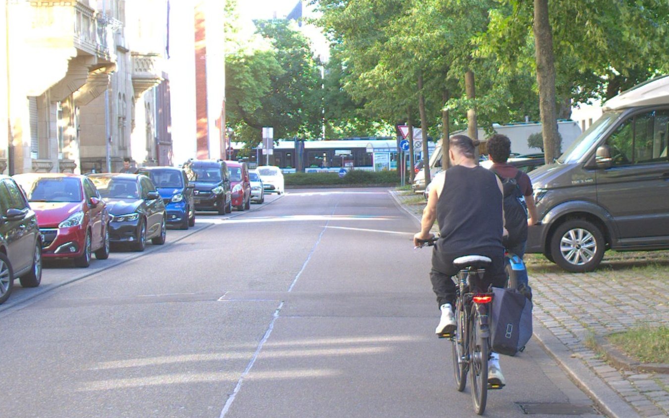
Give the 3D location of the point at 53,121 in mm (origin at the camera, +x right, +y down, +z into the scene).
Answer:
(-6901, -2146, 41856)

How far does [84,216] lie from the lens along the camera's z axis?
26283 mm

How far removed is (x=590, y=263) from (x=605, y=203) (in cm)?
80

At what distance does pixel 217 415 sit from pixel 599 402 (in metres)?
2.59

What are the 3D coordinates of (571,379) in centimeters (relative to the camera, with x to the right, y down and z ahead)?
(174, 125, 1246)

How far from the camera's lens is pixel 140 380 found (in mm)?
12339

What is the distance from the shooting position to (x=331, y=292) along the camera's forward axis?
1971 cm

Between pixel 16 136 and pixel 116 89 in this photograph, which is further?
pixel 116 89

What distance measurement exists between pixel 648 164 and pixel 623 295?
4.13 m

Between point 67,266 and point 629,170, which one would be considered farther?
point 67,266

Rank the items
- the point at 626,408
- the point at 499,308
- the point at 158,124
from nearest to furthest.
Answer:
the point at 499,308 → the point at 626,408 → the point at 158,124

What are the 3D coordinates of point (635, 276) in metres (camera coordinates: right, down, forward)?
(3.78, 0.84, 21.26)

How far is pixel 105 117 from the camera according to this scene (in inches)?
2108

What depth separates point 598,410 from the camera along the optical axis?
36.3ft

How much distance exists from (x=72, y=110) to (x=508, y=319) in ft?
111

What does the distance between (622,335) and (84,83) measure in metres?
29.4

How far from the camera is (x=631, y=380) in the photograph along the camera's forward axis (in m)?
12.0

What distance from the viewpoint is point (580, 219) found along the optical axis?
22.4 metres

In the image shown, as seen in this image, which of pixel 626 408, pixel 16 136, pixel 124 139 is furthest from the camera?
pixel 124 139

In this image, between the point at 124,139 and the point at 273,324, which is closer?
the point at 273,324

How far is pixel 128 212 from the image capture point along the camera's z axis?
31790 millimetres

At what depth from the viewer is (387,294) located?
19.4 metres

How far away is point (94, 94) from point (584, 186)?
85.1 ft
